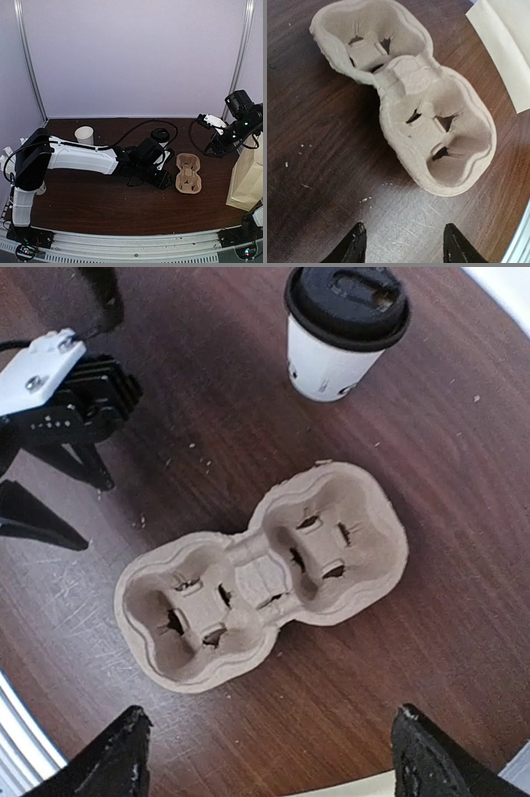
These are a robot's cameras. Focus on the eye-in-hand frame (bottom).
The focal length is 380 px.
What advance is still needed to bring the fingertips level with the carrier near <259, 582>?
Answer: Approx. 0.157 m.
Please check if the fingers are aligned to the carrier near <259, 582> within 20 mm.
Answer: No.
